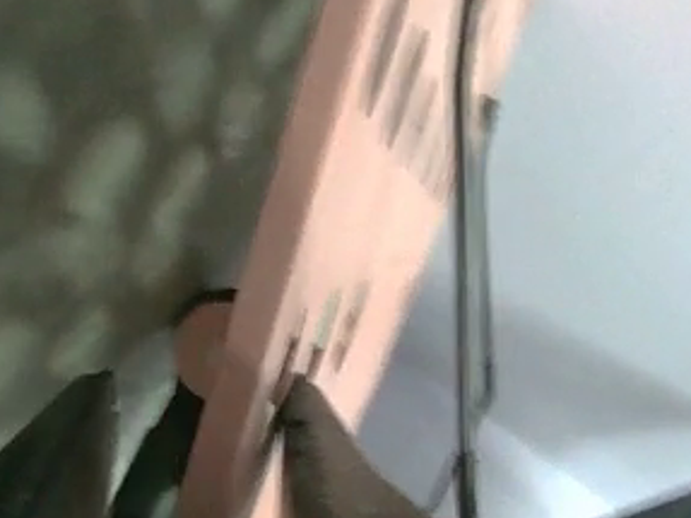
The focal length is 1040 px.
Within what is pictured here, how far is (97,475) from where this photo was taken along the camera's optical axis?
0.12m

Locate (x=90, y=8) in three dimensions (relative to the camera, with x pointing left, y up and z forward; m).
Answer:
(0.035, 0.034, 0.139)

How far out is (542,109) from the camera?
0.57 m

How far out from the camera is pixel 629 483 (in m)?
1.04

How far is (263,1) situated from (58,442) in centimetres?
11.3

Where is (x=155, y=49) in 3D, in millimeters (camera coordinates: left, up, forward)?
(31, 34, 165)

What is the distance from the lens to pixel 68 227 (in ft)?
0.59

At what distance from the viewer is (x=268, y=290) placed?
120 mm

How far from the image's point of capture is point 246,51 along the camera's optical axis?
0.21 m

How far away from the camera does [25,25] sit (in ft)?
0.41

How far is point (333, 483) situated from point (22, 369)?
12.0 cm

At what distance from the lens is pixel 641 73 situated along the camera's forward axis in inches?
19.75
